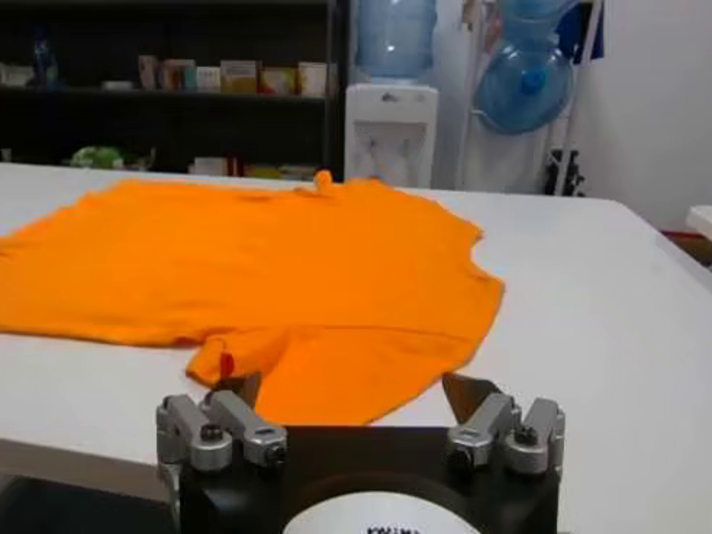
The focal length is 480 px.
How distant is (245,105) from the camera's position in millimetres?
1933

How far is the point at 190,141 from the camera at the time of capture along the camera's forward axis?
202.4 centimetres

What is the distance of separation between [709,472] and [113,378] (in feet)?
1.177

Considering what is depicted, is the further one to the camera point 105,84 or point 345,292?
point 105,84

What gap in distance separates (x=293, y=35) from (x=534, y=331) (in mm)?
1764

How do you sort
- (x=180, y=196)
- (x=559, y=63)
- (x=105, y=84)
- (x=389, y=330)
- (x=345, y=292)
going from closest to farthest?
(x=389, y=330) < (x=345, y=292) < (x=180, y=196) < (x=559, y=63) < (x=105, y=84)

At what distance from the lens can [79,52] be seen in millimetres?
1959

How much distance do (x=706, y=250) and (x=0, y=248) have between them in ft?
7.229

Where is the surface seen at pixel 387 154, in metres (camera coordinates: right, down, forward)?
(0.104, -0.374, 1.614)

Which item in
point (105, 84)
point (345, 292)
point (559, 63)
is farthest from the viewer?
point (105, 84)

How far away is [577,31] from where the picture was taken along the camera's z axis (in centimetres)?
145.0

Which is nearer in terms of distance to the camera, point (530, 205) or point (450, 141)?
point (530, 205)

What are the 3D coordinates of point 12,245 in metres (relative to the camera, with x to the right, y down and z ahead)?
(-0.373, -0.023, 0.497)

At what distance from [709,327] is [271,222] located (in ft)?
1.483

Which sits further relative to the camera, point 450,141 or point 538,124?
point 450,141

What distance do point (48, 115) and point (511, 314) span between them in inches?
91.98

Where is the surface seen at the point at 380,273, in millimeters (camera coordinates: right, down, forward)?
(23, 7, 477)

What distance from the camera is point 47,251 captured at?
1.631 ft

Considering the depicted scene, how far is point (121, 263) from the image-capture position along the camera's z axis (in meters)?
0.477

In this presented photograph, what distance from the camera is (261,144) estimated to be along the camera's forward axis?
198.9 cm

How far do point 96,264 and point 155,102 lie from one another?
1753 millimetres

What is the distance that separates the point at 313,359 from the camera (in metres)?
0.338

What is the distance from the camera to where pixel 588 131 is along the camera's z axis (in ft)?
6.036
